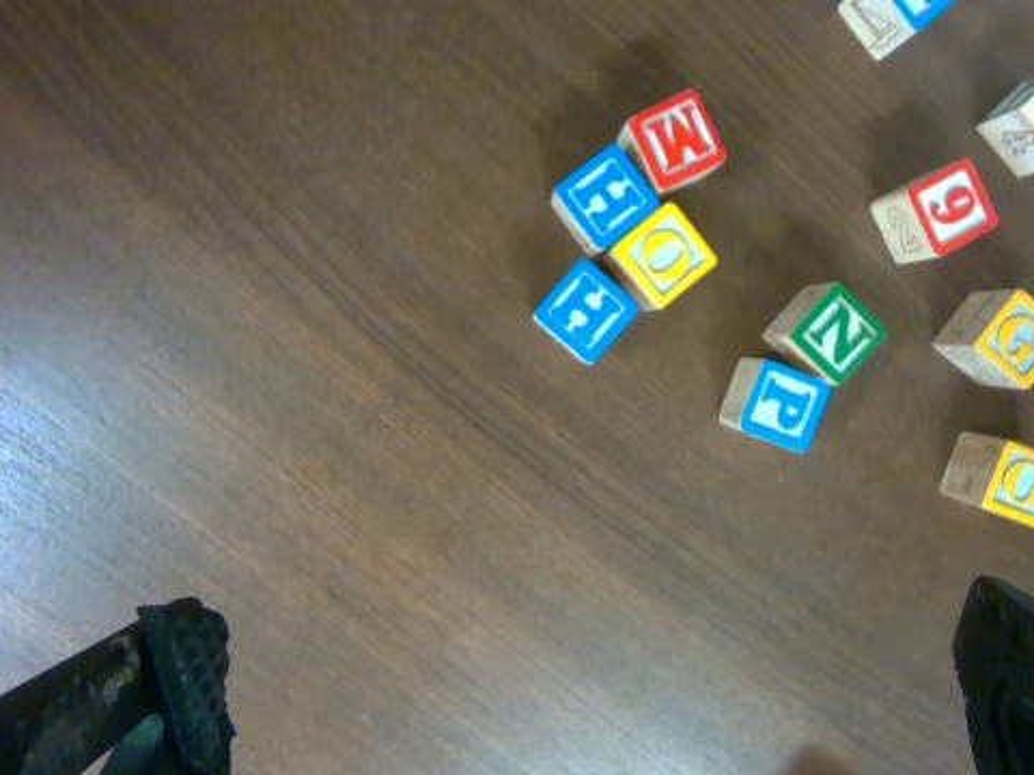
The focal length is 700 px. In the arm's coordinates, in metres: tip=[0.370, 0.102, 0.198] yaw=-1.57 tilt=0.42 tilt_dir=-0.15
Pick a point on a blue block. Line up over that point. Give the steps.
Blue block: pixel (591, 311)
Going straight down, the gripper lands at: (535, 445)
Error right in the picture ≈ 0.020 m
Error up in the picture ≈ 0.056 m
Picture right, in the arm's axes = (cos(yaw), sin(yaw)) = (cos(-1.57), sin(-1.57)) = (0.001, -1.000)
Picture up, in the arm's axes = (-sin(yaw), cos(yaw)) = (1.000, 0.001)
Move = error right * picture right + error up * picture up = 0.020 * (0.001, -1.000) + 0.056 * (1.000, 0.001) = (0.056, -0.020) m
Goal = tip + move = (0.370, 0.102) + (0.056, -0.020) = (0.426, 0.082) m
Length of the move = sqrt(0.056^2 + (-0.020)^2) = 0.059 m
Lined up to begin with (within 0.02 m)? 0.059 >= 0.02, so no
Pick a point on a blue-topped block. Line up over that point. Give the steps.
Blue-topped block: pixel (604, 201)
Going straight down, the gripper lands at: (535, 445)
Error right in the picture ≈ 0.024 m
Error up in the picture ≈ 0.098 m
Picture right, in the arm's axes = (cos(yaw), sin(yaw)) = (cos(-1.57), sin(-1.57)) = (0.001, -1.000)
Picture up, in the arm's axes = (-sin(yaw), cos(yaw)) = (1.000, 0.001)
Move = error right * picture right + error up * picture up = 0.024 * (0.001, -1.000) + 0.098 * (1.000, 0.001) = (0.098, -0.024) m
Goal = tip + move = (0.370, 0.102) + (0.098, -0.024) = (0.468, 0.078) m
Length of the move = sqrt(0.098^2 + (-0.024)^2) = 0.101 m
Lined up to begin with (within 0.02 m)? 0.101 >= 0.02, so no
